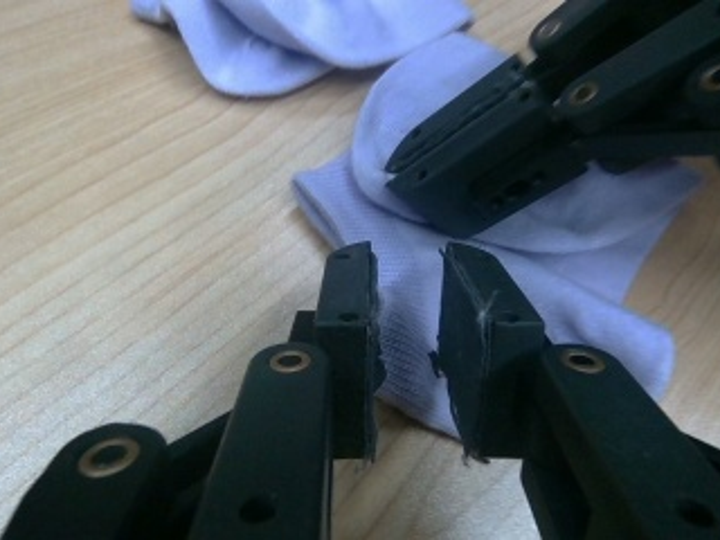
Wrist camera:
Which one is more distant from the lens: the surface at (525,415) or the surface at (52,428)?
Answer: The surface at (52,428).
Is the surface at (73,205) farther from the camera than the surface at (363,48)?
Answer: No.
Estimate the camera's range to the surface at (253,217).
Answer: About 13.3 cm.
